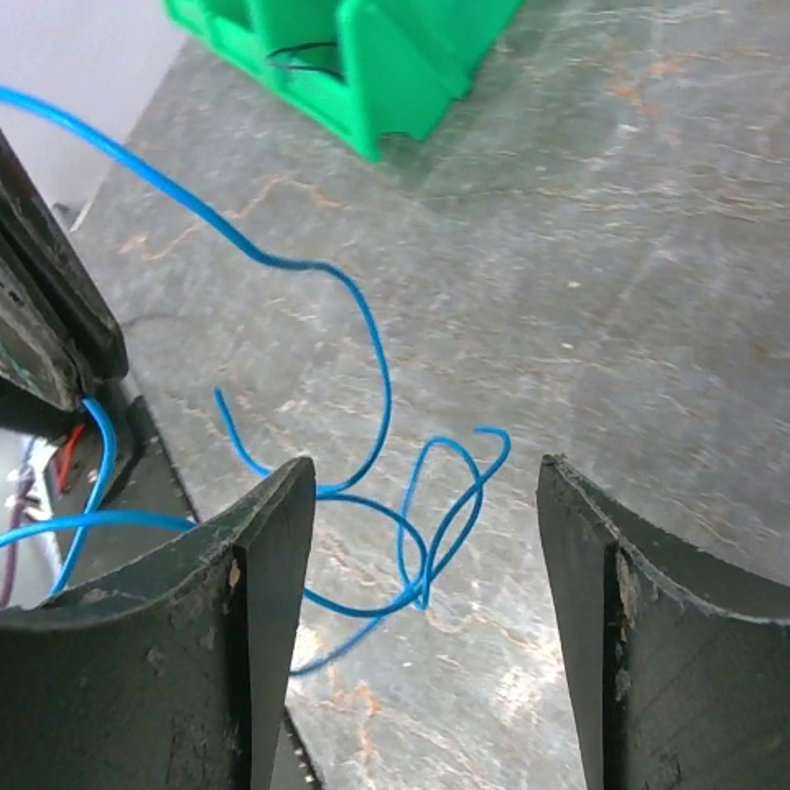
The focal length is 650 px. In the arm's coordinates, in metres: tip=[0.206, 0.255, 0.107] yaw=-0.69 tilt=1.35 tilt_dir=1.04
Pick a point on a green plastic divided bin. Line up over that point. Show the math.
Green plastic divided bin: at (372, 66)
Where the gripper would land: (589, 539)
Gap right in the picture ≈ -0.051 m
Gap up in the picture ≈ 0.207 m
Picture right, in the arm's axes = (cos(yaw), sin(yaw)) = (cos(-0.69), sin(-0.69)) = (0.771, -0.637)
Picture up, in the arm's axes = (-sin(yaw), cos(yaw)) = (0.637, 0.771)
Move = gap right * picture right + gap up * picture up = -0.051 * (0.771, -0.637) + 0.207 * (0.637, 0.771) = (0.093, 0.192) m
Target = tip + move = (0.206, 0.255) + (0.093, 0.192) = (0.299, 0.447) m
Length of the move = sqrt(0.093^2 + 0.192^2) = 0.213 m
Already lined up (within 0.02 m)? 0.213 >= 0.02, so no
